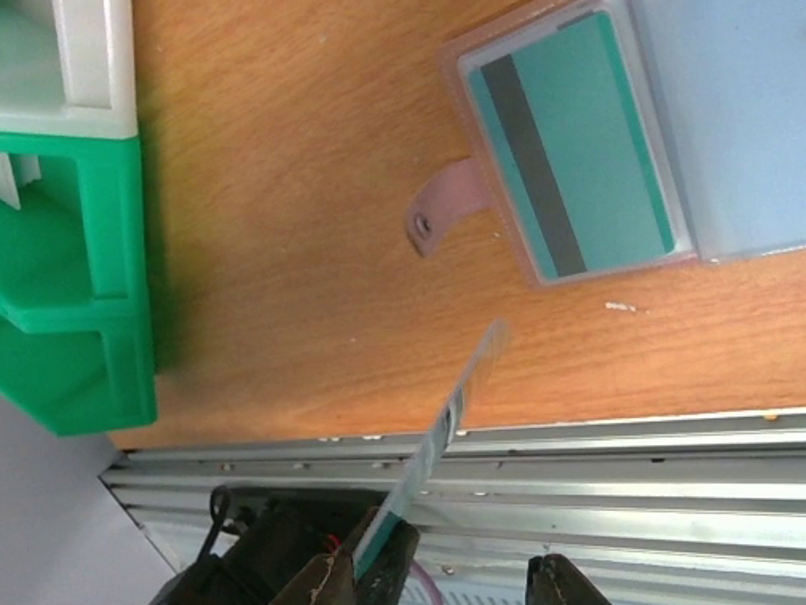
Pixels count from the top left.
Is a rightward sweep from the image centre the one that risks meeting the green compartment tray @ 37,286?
No
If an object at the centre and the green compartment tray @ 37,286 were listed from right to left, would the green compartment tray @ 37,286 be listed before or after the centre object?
After
